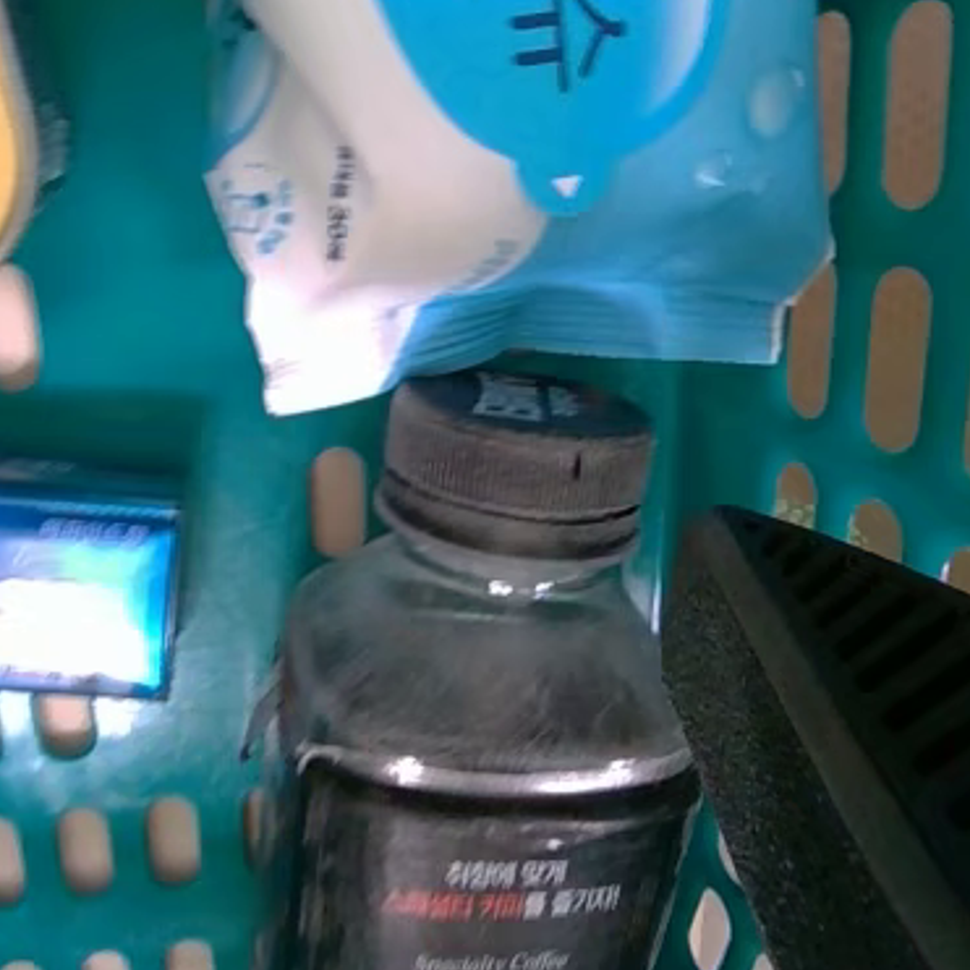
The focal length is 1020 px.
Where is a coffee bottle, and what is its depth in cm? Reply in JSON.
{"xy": [479, 866], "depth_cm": 14.0}
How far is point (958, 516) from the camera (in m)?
0.134
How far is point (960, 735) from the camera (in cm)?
7.8
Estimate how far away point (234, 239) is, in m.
0.141
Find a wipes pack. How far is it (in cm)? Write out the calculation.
Pixel: (631, 241)
Opposite edges: (214, 128), (814, 89)
Size in the image = sqrt((814 - 214)^2 + (128 - 89)^2) = 601 px
Actual size: about 7.9 cm
Distance from the camera = focal length * actual size / size in the image = 1020 * 7.9 / 601 = 13.4 cm
